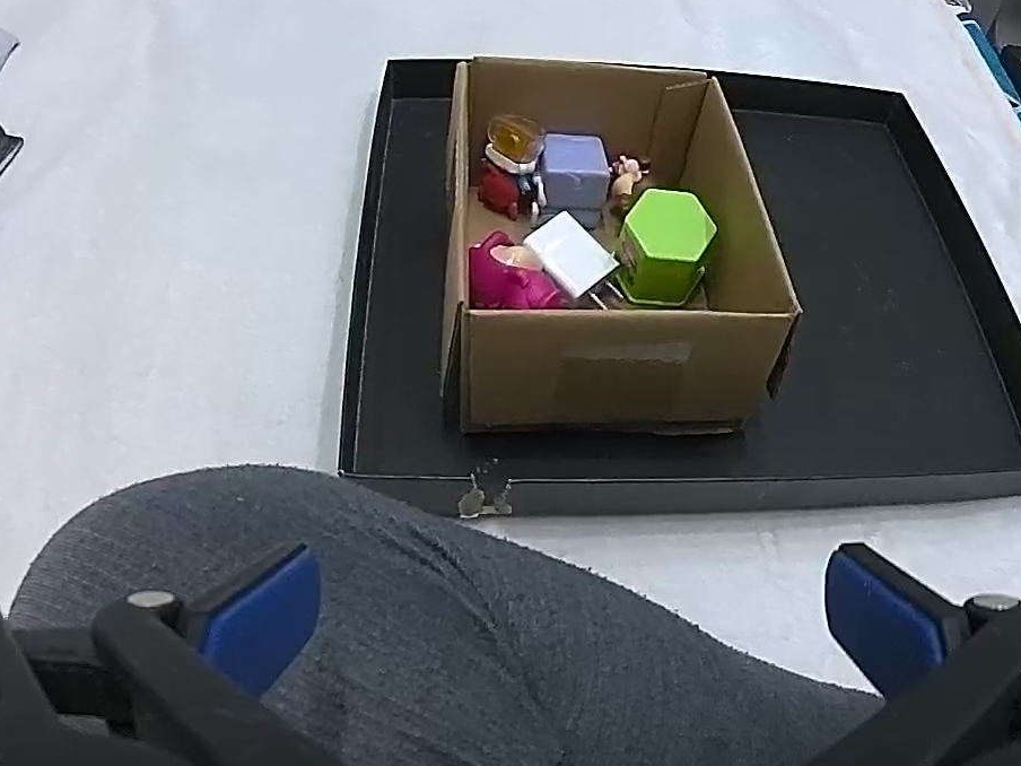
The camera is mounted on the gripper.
Sweeping a ruler's edge top-to-bottom across the picture, which object does it meet first, the lilac cube at (576,167) or the magenta toy?
a) the lilac cube b) the magenta toy
Answer: a)
From which side should air be blown at the green hexagonal container at (666,244) to move it away from the photo's middle, left or right?
a) left b) right
Answer: a)
